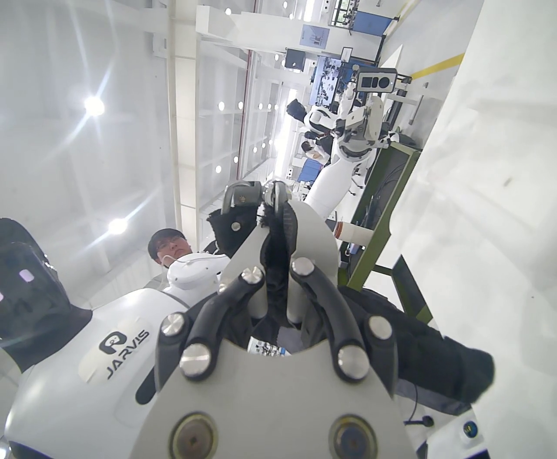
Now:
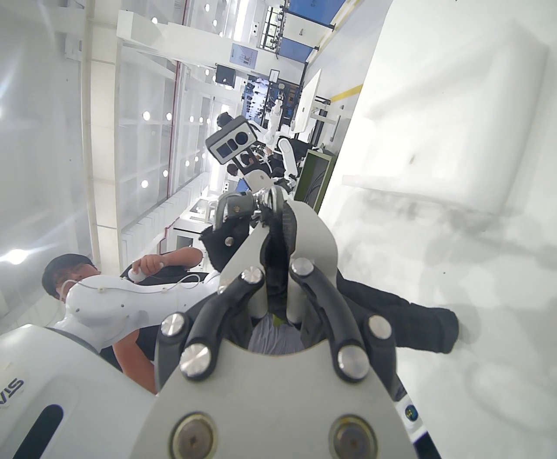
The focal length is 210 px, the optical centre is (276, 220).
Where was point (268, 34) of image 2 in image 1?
[340, 9]
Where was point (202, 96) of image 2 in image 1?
[271, 82]
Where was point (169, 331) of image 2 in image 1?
on the gripper
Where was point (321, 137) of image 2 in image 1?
[398, 119]
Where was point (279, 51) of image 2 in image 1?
[352, 26]
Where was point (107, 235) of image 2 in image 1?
[188, 213]
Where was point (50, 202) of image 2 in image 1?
[145, 184]
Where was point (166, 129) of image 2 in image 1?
[238, 117]
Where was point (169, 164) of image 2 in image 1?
[239, 151]
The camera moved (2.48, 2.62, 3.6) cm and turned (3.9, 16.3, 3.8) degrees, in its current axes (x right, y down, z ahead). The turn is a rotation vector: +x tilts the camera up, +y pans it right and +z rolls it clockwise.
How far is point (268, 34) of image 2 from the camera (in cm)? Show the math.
Same point in image 1: (340, 9)
Lens distortion: too large to triangulate
Estimated depth ≈ 456.4 cm
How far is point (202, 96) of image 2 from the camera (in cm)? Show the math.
Same point in image 1: (271, 82)
Lens distortion: small
Corrected for the turn = (271, 82) rotated by (-3.9, -16.3, -3.8) degrees = (202, 98)
Disparity in y = 98 − 96 = 2 px, too small to triangulate
Estimated depth ≈ 541.7 cm
